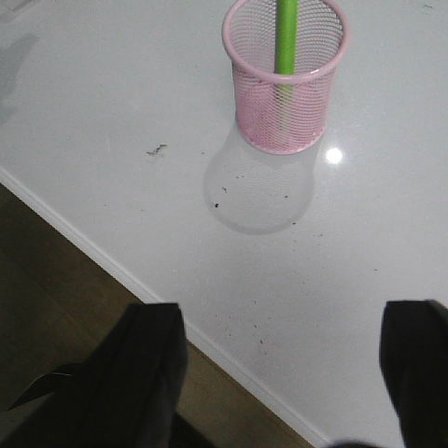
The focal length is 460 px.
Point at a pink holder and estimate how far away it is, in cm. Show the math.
Position in the image: (280, 107)
Endpoints: (233, 77), (333, 77)
Size in pixels = 333 - 233 = 100 px
Real size ≈ 7.1 cm
Depth = focal length × real size / size in pixels = 460 × 7.1 / 100 = 32.7 cm
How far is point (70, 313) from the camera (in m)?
1.10
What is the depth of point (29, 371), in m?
1.04
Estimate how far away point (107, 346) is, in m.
0.09
